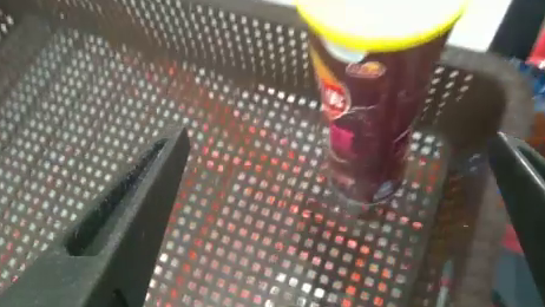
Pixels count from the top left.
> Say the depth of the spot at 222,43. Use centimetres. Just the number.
35.3
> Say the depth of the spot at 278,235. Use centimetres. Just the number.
33.0
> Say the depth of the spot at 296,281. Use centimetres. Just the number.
31.5
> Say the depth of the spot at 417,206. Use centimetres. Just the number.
31.3
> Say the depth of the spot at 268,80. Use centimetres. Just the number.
36.8
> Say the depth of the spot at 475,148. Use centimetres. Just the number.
28.0
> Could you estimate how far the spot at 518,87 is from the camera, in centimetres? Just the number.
24.1
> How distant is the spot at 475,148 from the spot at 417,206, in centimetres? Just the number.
6.8
